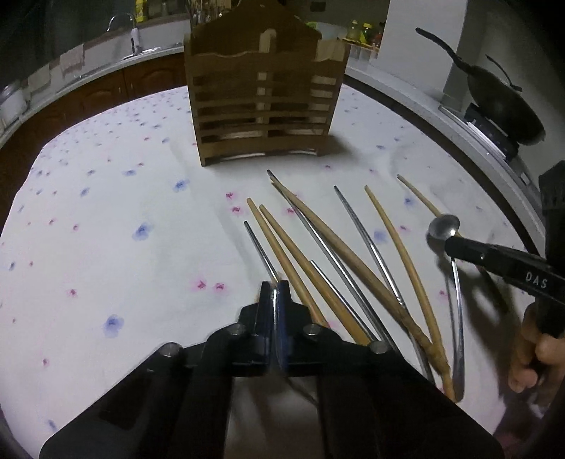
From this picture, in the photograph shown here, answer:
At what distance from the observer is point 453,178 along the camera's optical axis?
0.846 feet

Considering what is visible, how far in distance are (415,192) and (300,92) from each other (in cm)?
17.4

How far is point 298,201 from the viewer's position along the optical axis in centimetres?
18.6

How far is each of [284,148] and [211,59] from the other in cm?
12.4

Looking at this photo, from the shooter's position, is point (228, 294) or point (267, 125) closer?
point (228, 294)

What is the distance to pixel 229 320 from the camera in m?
0.13

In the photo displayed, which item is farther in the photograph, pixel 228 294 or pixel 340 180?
pixel 340 180

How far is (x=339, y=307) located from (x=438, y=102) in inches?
31.26

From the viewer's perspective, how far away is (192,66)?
5.02 inches

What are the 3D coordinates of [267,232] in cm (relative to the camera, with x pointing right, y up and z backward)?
(-0.3, 0.0, -16.8)

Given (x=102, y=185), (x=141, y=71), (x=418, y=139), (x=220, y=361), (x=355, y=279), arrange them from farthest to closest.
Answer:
(x=141, y=71), (x=418, y=139), (x=102, y=185), (x=355, y=279), (x=220, y=361)

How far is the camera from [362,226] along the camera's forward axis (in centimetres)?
18.0

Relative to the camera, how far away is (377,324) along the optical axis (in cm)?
13.0

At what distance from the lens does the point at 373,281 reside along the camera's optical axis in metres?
0.15

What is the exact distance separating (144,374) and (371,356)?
78 mm

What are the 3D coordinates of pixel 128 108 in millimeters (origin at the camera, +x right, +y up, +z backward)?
(-292, 253, -319)

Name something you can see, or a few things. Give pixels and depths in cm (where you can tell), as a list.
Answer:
- kitchen counter (100, 70)
- wooden slatted utensil holder (263, 102): 17.4 cm
- spoon bowl (442, 226): 16.4 cm
- black wok (505, 105)
- metal chopstick (261, 252): 15.7 cm

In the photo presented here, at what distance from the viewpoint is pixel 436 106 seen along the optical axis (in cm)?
41.1
